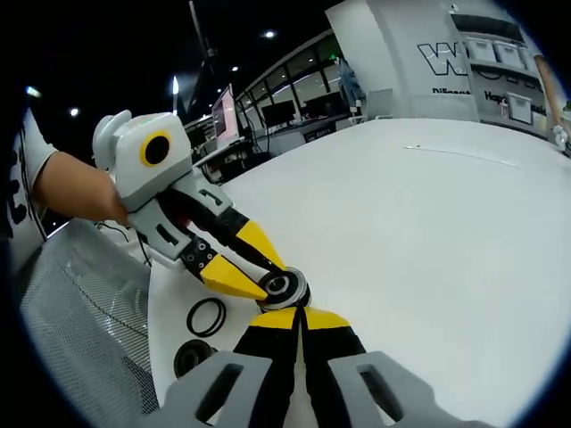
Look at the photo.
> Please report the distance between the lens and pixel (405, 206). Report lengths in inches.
7.8 in
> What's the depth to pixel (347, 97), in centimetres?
185.7 cm
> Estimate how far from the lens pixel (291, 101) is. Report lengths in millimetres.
2262 mm
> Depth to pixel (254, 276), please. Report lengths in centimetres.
18.4 cm
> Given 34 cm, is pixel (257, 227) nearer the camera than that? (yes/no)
yes
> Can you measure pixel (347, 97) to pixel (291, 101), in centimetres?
81.1 cm
